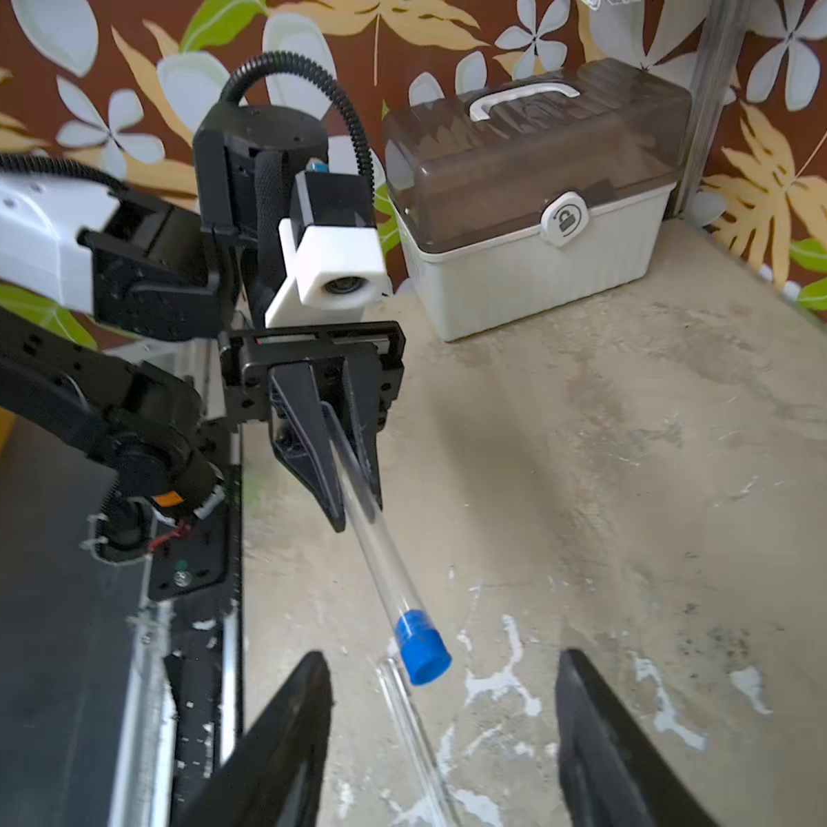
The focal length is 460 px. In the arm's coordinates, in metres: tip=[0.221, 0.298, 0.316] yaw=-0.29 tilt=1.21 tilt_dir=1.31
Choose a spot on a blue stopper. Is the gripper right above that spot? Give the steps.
Blue stopper: at (426, 659)
Going straight down, the gripper lands at: (467, 815)
Offset right in the picture ≈ -0.009 m
Offset up in the picture ≈ 0.022 m
Picture right, in the arm's axes = (cos(yaw), sin(yaw)) = (cos(-0.29), sin(-0.29)) = (0.958, -0.286)
Picture up, in the arm's axes = (-sin(yaw), cos(yaw)) = (0.286, 0.958)
Move = offset right × picture right + offset up × picture up = -0.009 × (0.958, -0.286) + 0.022 × (0.286, 0.958) = (-0.002, 0.024) m
Goal = tip + move = (0.221, 0.298) + (-0.002, 0.024) = (0.219, 0.322) m
Distance to move = √((-0.002)² + 0.024²) = 0.024 m
Lined up (within 0.02 m)? 0.024 ≥ 0.02, so no
